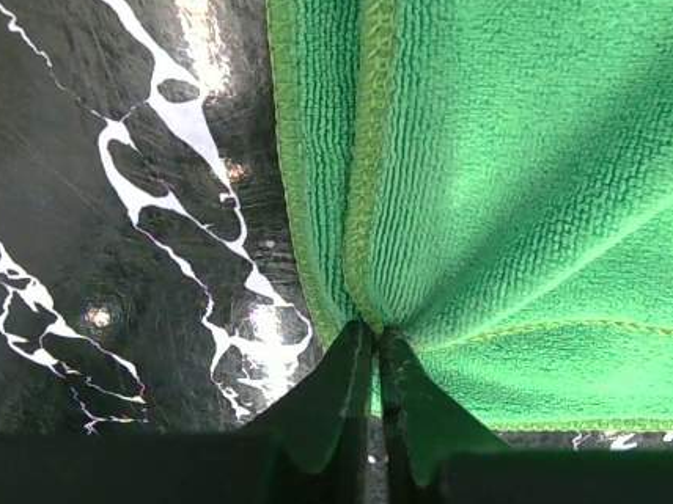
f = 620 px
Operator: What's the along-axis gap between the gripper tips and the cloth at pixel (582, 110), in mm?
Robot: Roughly 14 millimetres.
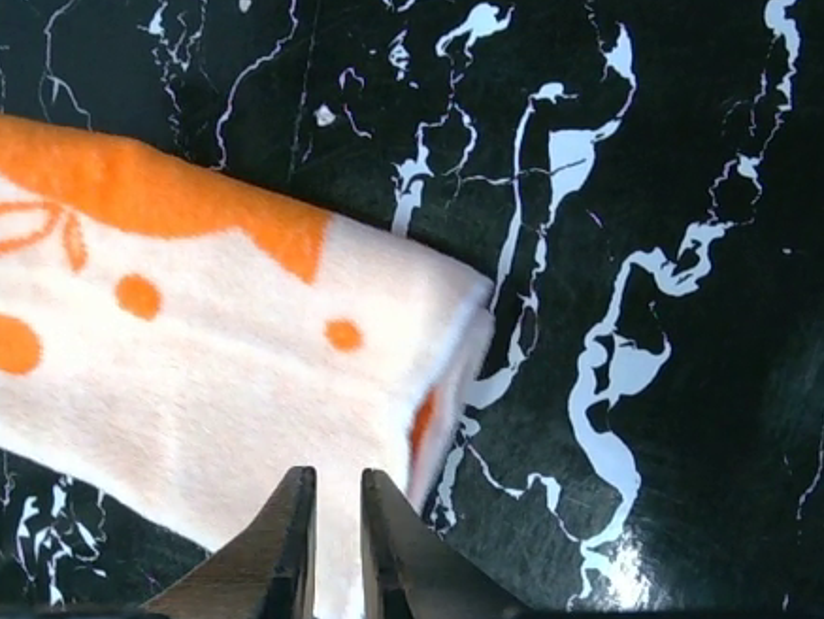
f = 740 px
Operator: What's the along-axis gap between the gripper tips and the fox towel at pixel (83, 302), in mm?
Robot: Roughly 101 millimetres.
